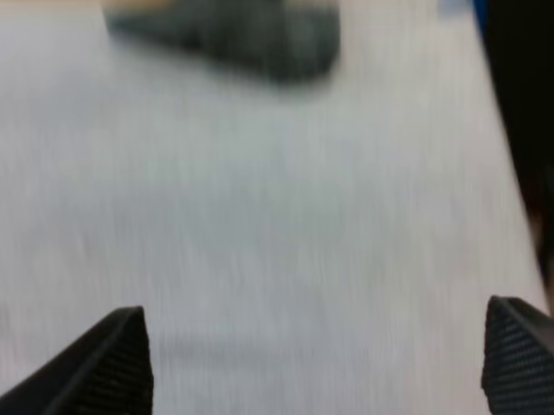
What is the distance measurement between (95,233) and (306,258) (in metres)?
0.176

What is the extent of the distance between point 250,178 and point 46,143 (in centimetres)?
20.3

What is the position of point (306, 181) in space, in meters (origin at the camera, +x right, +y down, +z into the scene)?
(0.026, -0.023, 0.518)

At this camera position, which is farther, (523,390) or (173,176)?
(173,176)

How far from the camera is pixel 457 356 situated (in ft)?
1.305

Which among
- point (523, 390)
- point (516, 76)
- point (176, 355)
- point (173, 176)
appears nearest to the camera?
point (523, 390)

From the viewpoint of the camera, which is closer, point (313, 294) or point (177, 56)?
point (313, 294)

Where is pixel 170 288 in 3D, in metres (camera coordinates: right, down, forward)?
(-0.081, 0.062, 0.450)

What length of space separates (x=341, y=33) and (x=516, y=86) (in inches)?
20.77

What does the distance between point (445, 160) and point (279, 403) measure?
0.872 ft

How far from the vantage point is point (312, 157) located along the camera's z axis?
53.7cm

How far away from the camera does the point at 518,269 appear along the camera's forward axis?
44.3cm

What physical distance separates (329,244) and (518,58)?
2.366 feet

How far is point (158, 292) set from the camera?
1.468ft

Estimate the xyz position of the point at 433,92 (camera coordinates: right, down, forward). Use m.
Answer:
(0.155, -0.114, 0.590)

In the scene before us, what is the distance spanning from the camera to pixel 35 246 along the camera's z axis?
1.591 feet

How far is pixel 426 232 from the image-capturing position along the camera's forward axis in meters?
0.473

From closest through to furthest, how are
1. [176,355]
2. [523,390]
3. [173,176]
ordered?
[523,390] → [176,355] → [173,176]

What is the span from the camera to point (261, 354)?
1.340 feet

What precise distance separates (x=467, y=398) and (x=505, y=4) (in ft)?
2.536

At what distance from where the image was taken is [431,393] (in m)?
0.383

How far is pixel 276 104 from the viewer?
0.590m

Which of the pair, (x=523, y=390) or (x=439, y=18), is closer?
(x=523, y=390)
